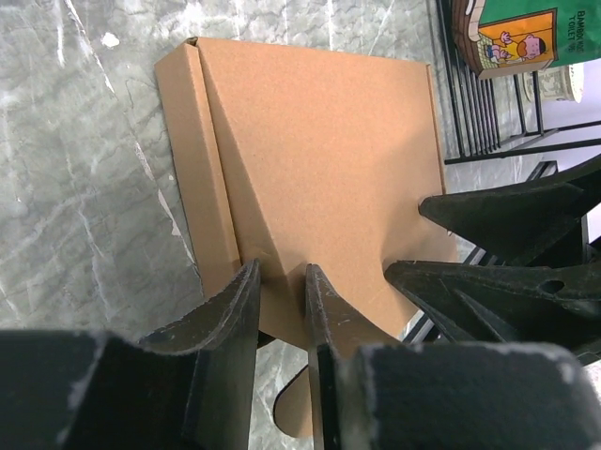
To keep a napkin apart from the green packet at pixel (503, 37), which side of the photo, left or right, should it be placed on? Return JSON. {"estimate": "left"}
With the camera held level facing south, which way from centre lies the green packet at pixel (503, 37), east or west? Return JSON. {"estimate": "west"}
